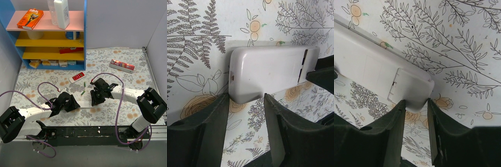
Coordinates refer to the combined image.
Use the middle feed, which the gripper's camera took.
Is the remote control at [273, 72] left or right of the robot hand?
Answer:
Right.
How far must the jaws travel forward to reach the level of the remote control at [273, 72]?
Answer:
0.021 m.
